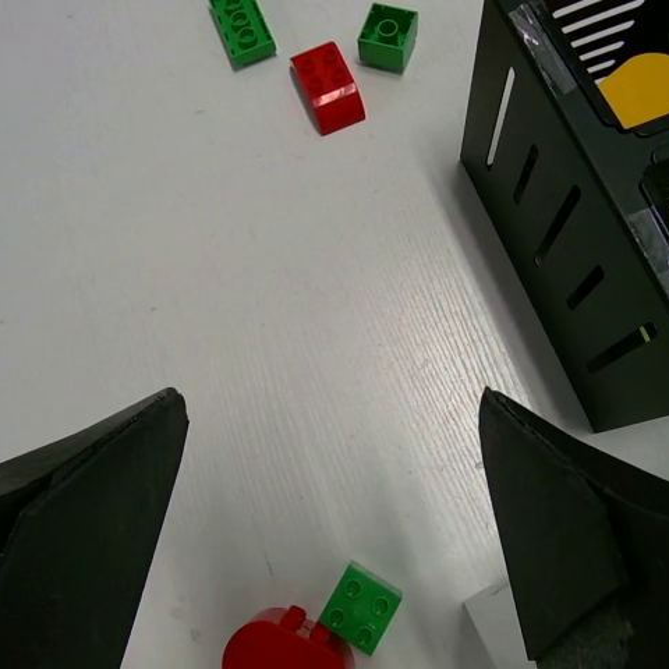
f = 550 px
distance, fingertips to the small green brick at pixel column 361, row 606: 16.9 cm
distance, fingertips to the black box at pixel column 594, row 202: 13.5 cm
distance, fingertips to the long green brick at pixel column 259, row 42: 32.8 cm
